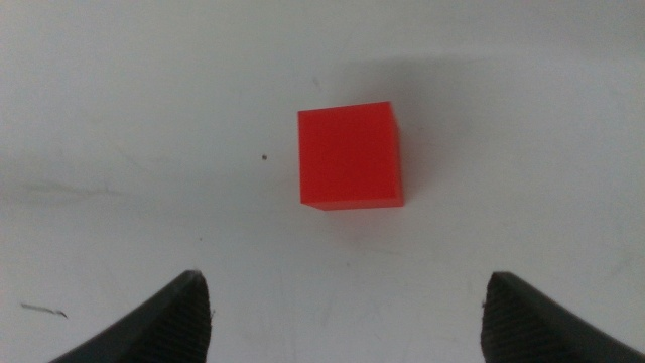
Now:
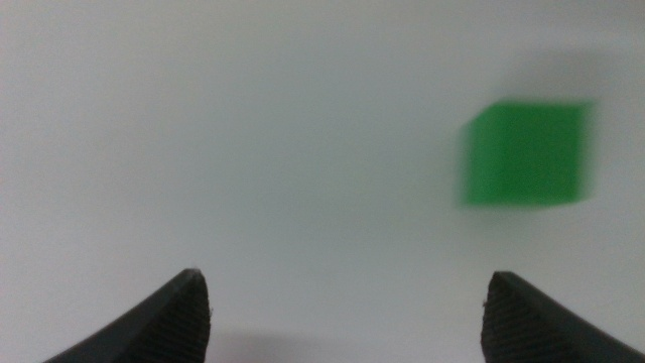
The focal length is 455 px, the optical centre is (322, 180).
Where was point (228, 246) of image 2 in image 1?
out of view
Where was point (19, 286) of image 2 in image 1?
out of view
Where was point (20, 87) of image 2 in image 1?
out of view
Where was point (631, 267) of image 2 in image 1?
out of view
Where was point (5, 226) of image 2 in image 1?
out of view
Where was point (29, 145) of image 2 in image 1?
out of view
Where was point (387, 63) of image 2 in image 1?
out of view
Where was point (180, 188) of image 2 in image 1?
out of view
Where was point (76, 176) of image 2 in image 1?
out of view
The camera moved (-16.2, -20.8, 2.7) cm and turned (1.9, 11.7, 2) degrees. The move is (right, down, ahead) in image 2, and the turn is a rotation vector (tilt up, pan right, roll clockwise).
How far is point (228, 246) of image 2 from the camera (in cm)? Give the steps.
Match in image 1: out of view, so can't triangulate
Depth ≈ 27.6 cm
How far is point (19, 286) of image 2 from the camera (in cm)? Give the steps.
Match in image 1: out of view, so can't triangulate
Depth ≈ 27.3 cm
